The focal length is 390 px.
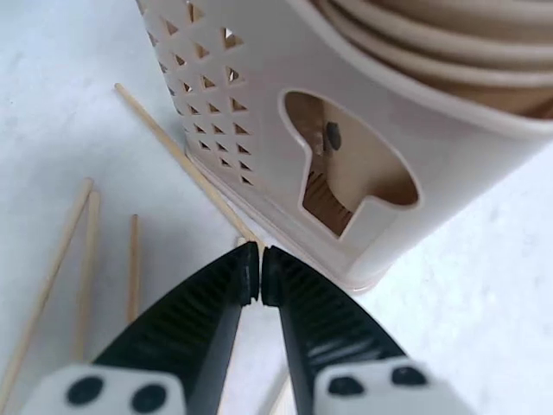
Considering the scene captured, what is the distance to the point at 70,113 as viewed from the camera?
254mm

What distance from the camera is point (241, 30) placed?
0.107m

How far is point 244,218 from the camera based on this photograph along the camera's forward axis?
22.6cm

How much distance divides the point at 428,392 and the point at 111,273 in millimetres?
183

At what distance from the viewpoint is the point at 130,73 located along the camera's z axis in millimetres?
270

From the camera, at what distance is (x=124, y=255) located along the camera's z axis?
8.48 inches

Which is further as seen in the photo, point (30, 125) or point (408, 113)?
point (30, 125)

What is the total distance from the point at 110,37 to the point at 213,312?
262mm

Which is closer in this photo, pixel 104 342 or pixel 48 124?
pixel 104 342

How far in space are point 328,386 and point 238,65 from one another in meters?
0.094

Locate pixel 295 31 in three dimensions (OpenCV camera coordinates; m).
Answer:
(0.003, -0.041, 0.090)

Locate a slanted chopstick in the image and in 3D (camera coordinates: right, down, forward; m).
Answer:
[191,169], at (-0.056, -0.023, 0.234)

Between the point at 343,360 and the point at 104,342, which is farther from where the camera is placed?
the point at 104,342

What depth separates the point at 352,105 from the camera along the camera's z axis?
0.311ft

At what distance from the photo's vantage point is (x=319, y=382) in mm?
75

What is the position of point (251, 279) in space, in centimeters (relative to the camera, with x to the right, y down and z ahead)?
(-1.1, 2.4, 13.0)

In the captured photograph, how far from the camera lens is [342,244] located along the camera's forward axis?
0.553 ft

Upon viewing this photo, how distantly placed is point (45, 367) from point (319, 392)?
0.577 ft
